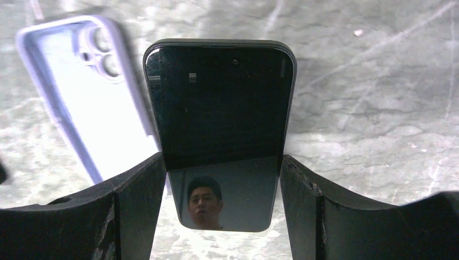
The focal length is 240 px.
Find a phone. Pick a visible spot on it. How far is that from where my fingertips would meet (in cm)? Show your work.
Where the fingertips would meet: pixel (224, 158), depth ≈ 14.9 cm
Phone: pixel (220, 81), depth ≈ 11.4 cm
Forward = object depth − fingertip depth = 11.4 − 14.9 = -3.5 cm
Right of the fingertips ≈ -0.1 cm
Down from the fingertips ≈ -4.2 cm
Distance = √(forward² + right² + down²) = √((-3.5)² + (-0.1)² + (-4.2)²) = 5.5 cm
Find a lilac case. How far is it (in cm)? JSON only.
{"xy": [96, 110], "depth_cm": 19.0}
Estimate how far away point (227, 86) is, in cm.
11.6
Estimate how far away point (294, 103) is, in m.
0.16
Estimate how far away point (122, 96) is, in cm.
18.0
